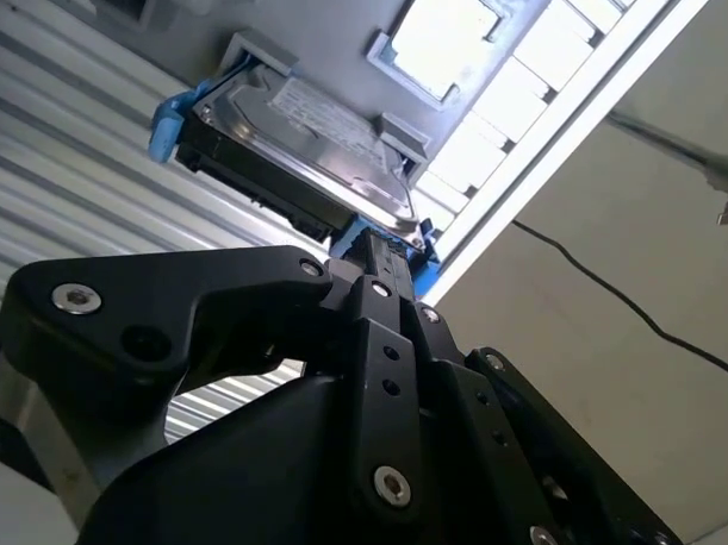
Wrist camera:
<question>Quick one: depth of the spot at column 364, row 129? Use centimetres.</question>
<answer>About 26.7 cm</answer>
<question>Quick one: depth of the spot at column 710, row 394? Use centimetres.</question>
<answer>About 152.9 cm</answer>
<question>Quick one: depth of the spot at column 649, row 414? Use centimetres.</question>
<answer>About 157.2 cm</answer>
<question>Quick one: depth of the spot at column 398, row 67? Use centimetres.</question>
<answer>About 27.7 cm</answer>
